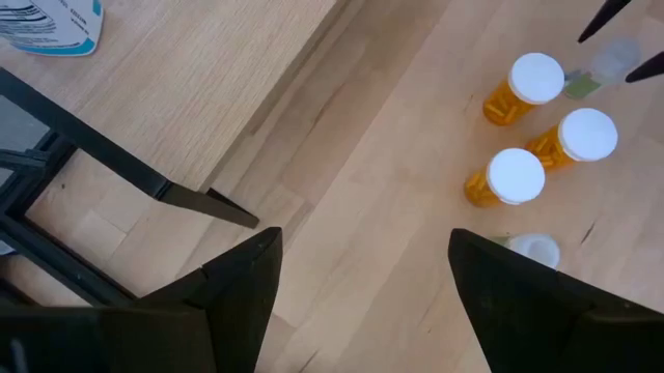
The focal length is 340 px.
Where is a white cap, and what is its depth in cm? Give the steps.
Pixel: (515, 170)
Edges: (502, 150), (527, 200)
Span in the image = √((527 - 502)² + (200 - 150)²) = 56 px
Actual span ≈ 4.3 cm
Distance from the camera = focal length · actual span / span in the image = 340 · 4.3 / 56 = 26.1 cm
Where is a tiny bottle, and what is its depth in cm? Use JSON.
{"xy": [531, 87], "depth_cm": 27.4}
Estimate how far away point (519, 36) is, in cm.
35.6
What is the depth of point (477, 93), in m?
0.344
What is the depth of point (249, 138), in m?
0.333
